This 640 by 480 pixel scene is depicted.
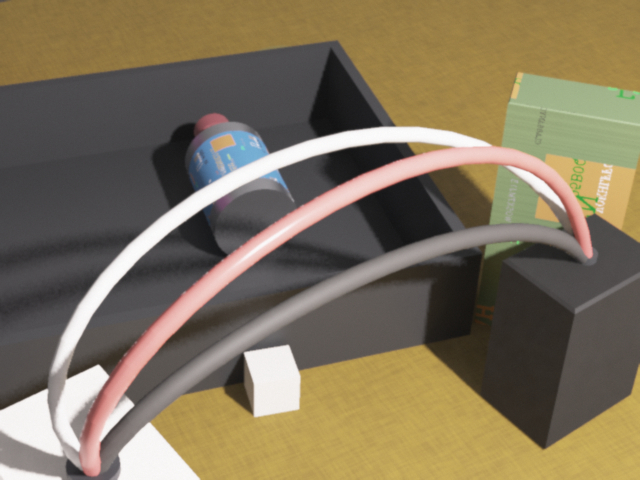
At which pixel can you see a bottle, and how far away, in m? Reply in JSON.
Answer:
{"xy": [248, 200], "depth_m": 0.896}

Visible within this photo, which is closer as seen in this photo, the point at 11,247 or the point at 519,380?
the point at 519,380

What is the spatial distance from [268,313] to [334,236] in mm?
400

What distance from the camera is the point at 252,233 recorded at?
917 mm

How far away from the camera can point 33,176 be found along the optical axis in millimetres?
1005

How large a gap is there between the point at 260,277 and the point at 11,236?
197mm

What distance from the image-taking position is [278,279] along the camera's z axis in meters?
0.915

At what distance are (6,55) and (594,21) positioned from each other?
0.584 m

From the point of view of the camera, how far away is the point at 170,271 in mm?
918

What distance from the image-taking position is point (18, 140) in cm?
100.2

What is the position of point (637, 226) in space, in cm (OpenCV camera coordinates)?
(25.4, -1.1, 98.6)

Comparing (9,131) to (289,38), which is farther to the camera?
(289,38)

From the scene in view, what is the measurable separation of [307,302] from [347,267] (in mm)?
360

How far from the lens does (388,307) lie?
83.5cm

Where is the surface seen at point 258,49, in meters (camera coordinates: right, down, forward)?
(-0.059, -0.183, 1.184)

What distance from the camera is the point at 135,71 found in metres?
1.001

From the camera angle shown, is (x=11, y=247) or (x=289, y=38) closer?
(x=11, y=247)

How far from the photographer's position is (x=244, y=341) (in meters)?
0.552
